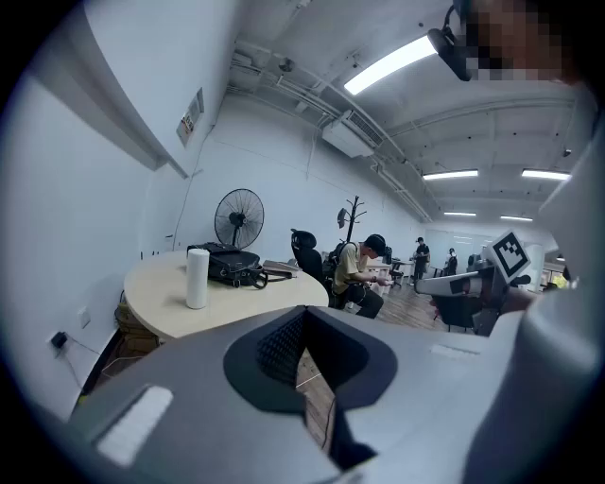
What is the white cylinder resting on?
A light wooden table
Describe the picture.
A fisheye view past dark gripper jaws shows a white-walled room with a rounded table holding a black bag and a white cylinder, a fan behind it, and several people in the background.
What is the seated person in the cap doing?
Leaning forward, looking down
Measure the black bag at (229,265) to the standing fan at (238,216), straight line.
1.31 meters
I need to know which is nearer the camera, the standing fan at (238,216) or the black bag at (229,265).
the black bag
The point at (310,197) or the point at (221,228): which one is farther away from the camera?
the point at (310,197)
